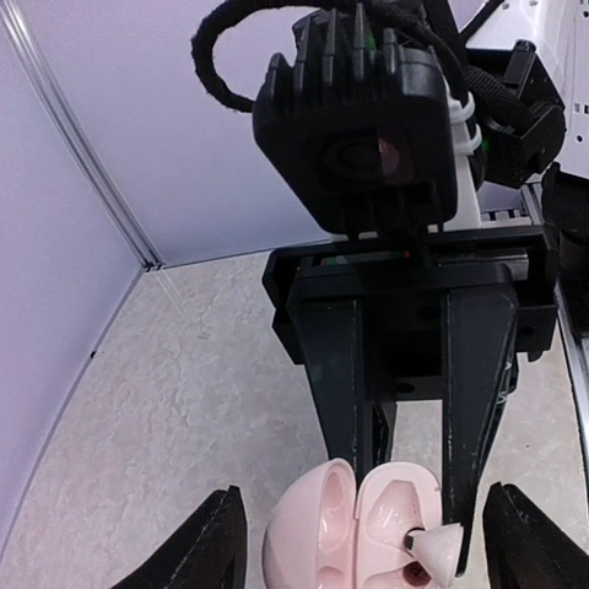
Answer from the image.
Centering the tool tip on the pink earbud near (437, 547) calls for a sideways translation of 1.6 cm right.
